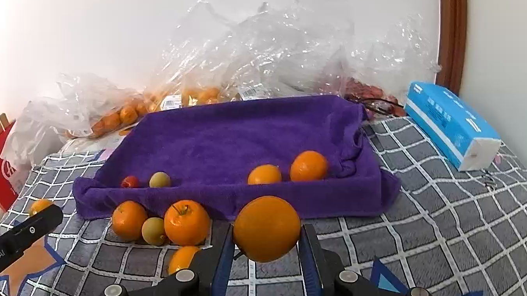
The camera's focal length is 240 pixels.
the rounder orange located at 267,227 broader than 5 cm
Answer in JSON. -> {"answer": false}
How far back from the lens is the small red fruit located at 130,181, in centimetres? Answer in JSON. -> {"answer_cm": 25.6}
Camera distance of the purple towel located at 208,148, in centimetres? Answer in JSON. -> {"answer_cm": 33.0}
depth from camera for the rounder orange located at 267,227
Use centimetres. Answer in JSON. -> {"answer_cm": 10.2}
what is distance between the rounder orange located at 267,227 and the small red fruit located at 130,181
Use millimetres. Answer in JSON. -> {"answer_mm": 224}
